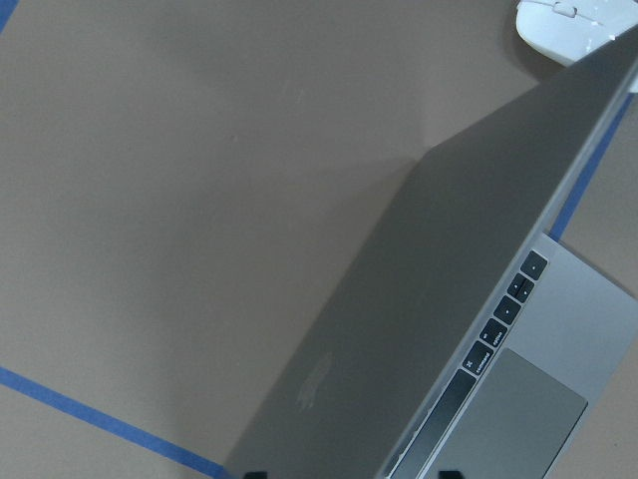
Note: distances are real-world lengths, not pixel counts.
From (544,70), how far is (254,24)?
213 mm

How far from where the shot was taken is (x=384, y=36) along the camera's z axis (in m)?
0.323

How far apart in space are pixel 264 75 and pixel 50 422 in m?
0.271

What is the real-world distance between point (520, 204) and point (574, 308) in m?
0.263

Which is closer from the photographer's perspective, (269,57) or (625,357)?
(269,57)

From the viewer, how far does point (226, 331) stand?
31.9 cm

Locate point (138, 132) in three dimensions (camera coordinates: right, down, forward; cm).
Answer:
(-11.8, -7.1, 30.2)

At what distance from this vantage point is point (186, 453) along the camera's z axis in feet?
1.043

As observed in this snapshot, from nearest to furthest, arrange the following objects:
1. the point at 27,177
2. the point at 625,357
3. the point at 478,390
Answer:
the point at 27,177 → the point at 478,390 → the point at 625,357

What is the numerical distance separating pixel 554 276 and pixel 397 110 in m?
0.170

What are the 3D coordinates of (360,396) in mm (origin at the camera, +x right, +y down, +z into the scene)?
(14, 54, 161)

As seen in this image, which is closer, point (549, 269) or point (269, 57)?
point (269, 57)

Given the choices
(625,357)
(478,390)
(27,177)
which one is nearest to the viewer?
(27,177)

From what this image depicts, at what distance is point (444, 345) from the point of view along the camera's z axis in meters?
0.124

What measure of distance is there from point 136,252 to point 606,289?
1.130 ft

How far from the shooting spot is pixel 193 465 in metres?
0.318

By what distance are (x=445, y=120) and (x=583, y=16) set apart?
0.117 m

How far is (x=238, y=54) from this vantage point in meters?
0.309

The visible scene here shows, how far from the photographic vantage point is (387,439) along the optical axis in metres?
0.124

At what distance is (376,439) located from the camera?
0.129 m

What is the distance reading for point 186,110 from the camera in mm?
306

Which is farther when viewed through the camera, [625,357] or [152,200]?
[625,357]

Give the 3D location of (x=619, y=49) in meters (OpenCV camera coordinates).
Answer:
(0.086, -0.055, 0.131)
